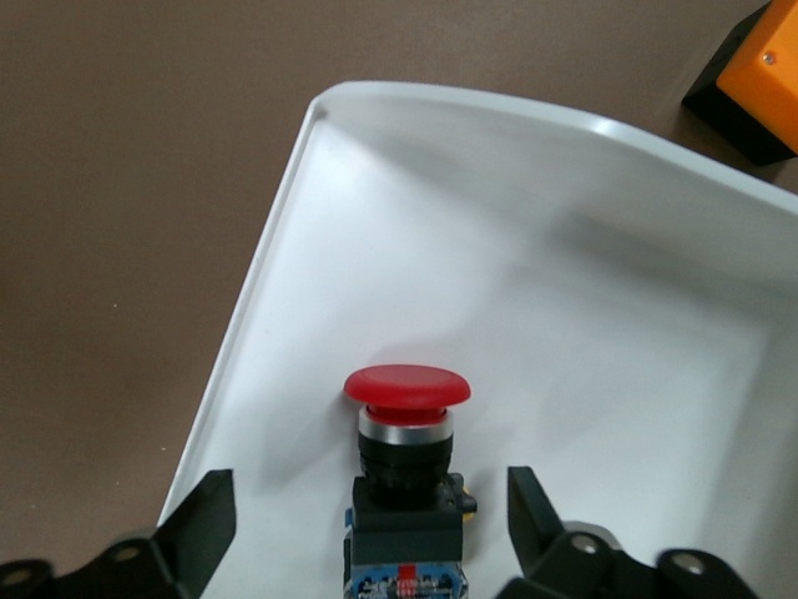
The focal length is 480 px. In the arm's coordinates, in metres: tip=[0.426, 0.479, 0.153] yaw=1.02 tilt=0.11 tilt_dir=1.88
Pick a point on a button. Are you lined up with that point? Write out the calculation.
Button: pixel (405, 439)
Going straight down, the gripper lands at: (370, 477)
Offset right in the picture ≈ 0.010 m
Offset up in the picture ≈ 0.019 m
Picture right, in the arm's axes = (cos(yaw), sin(yaw)) = (cos(1.02), sin(1.02)) = (0.523, 0.852)
Picture up, in the arm's axes = (-sin(yaw), cos(yaw)) = (-0.852, 0.523)
Move = offset right × picture right + offset up × picture up = 0.010 × (0.523, 0.852) + 0.019 × (-0.852, 0.523) = (-0.011, 0.018) m
Target = tip + move = (0.426, 0.479) + (-0.011, 0.018) = (0.415, 0.497) m
Distance to move = √((-0.011)² + 0.018²) = 0.021 m
Lined up (within 0.02 m)? 0.021 ≥ 0.02, so no
